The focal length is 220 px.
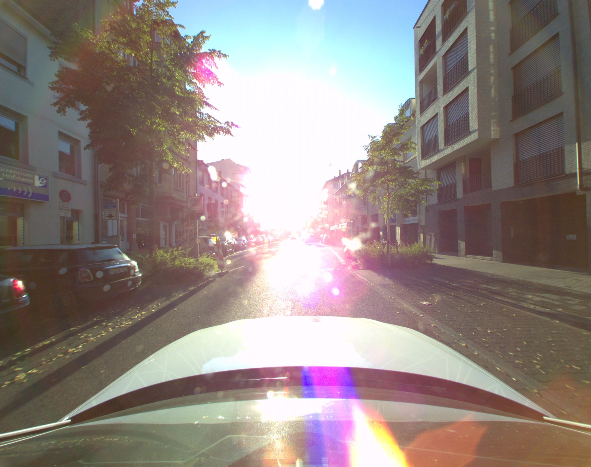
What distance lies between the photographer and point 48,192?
928 cm

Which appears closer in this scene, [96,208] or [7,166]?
[7,166]

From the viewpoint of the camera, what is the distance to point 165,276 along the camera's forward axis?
24.0ft

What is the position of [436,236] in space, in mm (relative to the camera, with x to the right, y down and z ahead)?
(9292, 278, 15009)

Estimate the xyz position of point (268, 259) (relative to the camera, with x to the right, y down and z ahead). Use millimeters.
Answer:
(-1932, 1662, 13703)

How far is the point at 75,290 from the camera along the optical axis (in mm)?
4417

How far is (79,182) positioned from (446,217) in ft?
68.8

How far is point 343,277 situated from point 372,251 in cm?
311

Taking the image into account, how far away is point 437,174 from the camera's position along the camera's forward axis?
48.6 ft

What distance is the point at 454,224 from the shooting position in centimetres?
1414

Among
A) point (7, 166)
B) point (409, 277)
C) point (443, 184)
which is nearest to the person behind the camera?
point (409, 277)

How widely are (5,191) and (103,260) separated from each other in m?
7.10

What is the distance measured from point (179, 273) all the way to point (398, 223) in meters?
18.5

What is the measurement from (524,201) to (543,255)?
2579 mm

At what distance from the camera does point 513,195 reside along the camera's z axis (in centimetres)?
967

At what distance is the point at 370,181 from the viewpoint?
8.77 meters

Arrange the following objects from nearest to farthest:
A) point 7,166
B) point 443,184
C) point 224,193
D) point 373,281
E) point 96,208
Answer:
point 373,281
point 7,166
point 96,208
point 443,184
point 224,193

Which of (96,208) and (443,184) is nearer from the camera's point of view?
(96,208)

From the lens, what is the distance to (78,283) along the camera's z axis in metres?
4.41

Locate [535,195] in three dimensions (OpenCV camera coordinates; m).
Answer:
(9.45, -1.45, 8.88)

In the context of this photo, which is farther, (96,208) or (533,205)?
(96,208)

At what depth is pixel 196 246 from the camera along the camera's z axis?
1195cm

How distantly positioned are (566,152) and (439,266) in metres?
5.65
